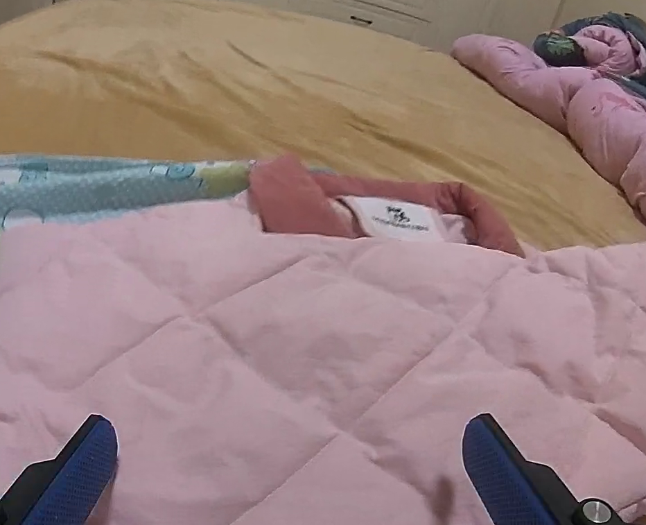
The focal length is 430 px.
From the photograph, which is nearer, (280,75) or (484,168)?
(484,168)

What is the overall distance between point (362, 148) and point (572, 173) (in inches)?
22.75

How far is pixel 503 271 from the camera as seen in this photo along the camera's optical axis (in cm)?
20.5

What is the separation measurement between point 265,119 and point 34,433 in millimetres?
441

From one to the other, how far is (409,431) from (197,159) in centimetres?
33.2

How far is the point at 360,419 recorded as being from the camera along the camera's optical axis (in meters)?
0.142

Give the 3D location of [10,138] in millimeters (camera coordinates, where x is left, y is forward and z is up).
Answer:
(323, 348, 141)

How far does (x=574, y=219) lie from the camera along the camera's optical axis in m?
0.578

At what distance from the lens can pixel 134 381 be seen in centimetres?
14.4

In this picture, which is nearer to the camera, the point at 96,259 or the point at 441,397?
the point at 441,397

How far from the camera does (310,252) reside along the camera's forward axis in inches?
8.10

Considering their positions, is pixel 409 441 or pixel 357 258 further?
pixel 357 258

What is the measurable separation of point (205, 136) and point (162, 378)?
335 millimetres

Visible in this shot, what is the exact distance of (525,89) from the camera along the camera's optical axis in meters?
1.143

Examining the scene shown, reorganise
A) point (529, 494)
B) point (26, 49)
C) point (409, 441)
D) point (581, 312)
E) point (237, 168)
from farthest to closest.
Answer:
1. point (26, 49)
2. point (237, 168)
3. point (581, 312)
4. point (409, 441)
5. point (529, 494)

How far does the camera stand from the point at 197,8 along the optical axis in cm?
105.5

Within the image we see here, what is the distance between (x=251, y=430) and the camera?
134 mm

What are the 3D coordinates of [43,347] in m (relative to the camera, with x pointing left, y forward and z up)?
(0.115, 0.146, -0.033)

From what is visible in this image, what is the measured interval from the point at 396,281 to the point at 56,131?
15.49 inches

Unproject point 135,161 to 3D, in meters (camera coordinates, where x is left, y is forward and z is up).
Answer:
(0.160, 0.338, 0.091)

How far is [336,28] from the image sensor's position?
1202mm

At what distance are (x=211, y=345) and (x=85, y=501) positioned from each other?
0.085 meters

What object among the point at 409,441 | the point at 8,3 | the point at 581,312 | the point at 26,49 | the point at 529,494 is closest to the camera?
the point at 529,494
